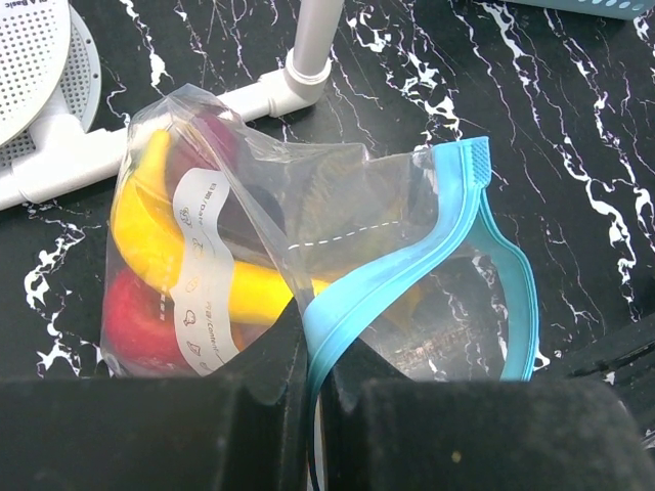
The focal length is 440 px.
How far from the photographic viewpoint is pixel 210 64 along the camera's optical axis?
0.365 metres

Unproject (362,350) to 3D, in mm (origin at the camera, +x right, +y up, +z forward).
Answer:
(7, -22, 94)

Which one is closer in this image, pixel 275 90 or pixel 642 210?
pixel 275 90

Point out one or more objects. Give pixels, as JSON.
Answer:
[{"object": "red apple", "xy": [135, 322]}, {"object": "yellow banana", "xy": [139, 230]}, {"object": "clear zip-top bag", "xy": [304, 205]}, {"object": "light-blue zipper", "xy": [385, 271]}]

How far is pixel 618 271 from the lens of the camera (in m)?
0.403

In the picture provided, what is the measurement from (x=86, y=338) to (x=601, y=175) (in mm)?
462

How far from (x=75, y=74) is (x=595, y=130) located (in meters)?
0.460

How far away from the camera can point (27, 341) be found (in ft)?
1.007

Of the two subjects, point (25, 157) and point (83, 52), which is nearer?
point (25, 157)

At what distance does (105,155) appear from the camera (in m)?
0.310

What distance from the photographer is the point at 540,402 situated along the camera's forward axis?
0.032 m

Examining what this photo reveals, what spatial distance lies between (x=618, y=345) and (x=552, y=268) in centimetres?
9.1

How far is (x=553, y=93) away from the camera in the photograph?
0.421 metres

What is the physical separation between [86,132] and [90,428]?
0.362 meters

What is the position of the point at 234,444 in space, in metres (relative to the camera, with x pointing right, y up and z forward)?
(-0.007, -0.015, 0.033)

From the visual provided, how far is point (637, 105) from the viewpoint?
43.7cm

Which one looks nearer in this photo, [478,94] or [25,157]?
[25,157]

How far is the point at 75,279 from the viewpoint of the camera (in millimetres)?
319
